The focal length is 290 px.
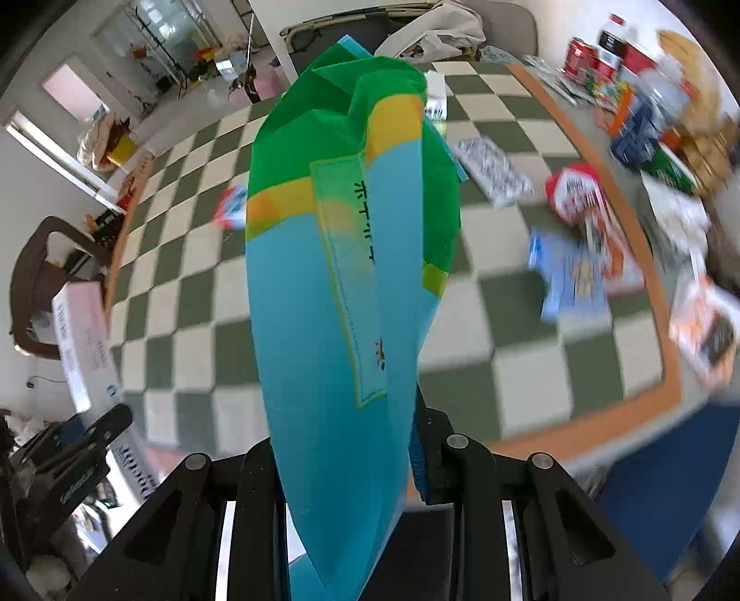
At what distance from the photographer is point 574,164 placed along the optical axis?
283mm

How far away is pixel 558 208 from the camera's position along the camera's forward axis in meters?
0.27

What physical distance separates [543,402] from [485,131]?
0.36m

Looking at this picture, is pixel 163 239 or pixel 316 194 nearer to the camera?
pixel 316 194

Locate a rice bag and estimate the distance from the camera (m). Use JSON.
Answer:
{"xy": [342, 259], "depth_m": 0.062}

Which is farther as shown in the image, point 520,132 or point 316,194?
point 520,132

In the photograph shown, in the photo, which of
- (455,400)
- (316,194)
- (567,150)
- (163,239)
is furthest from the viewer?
(163,239)

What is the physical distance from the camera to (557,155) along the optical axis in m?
0.29

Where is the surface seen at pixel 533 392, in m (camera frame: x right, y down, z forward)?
(0.153, 0.071, 0.228)

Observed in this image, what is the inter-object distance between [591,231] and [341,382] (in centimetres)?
35.1

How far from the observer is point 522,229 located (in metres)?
0.27

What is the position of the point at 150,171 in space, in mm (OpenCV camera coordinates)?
(-534, -355, 478)

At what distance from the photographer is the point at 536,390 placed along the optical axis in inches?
8.97

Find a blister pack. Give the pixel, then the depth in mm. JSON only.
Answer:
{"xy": [495, 171], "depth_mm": 298}

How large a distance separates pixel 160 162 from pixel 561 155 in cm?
81.0

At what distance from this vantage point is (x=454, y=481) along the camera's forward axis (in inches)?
2.72

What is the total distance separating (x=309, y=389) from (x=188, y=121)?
3.33 metres

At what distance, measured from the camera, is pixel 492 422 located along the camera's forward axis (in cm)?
22.9

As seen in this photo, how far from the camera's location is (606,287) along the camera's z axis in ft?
0.77
